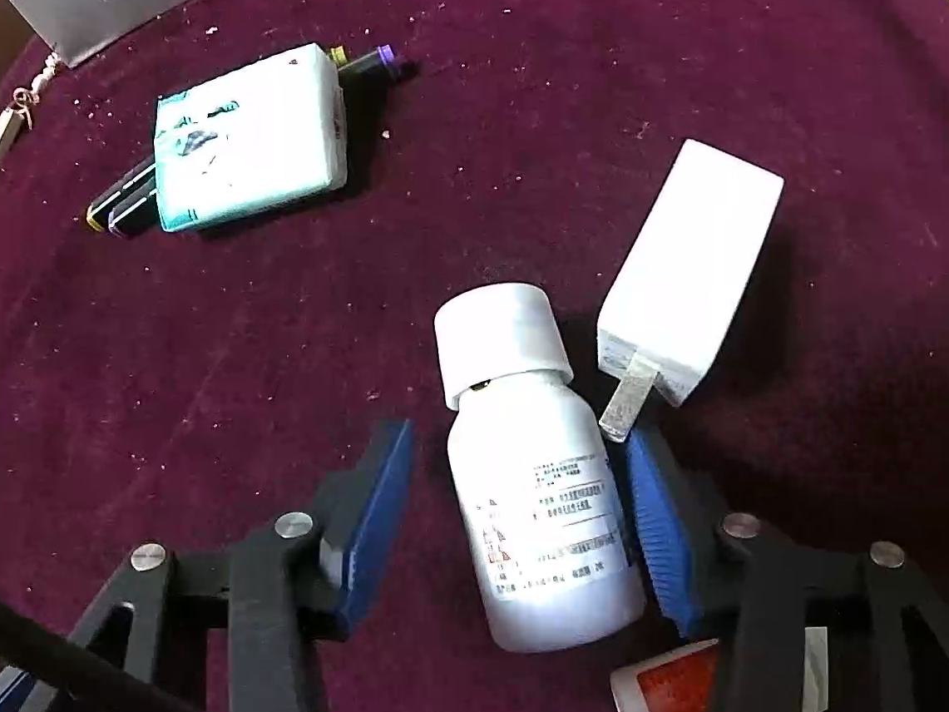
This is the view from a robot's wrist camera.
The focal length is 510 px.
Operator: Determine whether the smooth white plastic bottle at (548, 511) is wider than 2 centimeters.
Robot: Yes
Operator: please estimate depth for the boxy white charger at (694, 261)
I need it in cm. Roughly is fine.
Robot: Close to 9 centimeters.
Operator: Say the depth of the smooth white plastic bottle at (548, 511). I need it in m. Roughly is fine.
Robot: Looks like 0.09 meters.
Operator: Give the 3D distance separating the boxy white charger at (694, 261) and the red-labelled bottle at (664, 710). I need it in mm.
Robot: About 88 millimeters.
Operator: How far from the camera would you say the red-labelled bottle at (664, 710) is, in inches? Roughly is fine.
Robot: Roughly 3 inches.
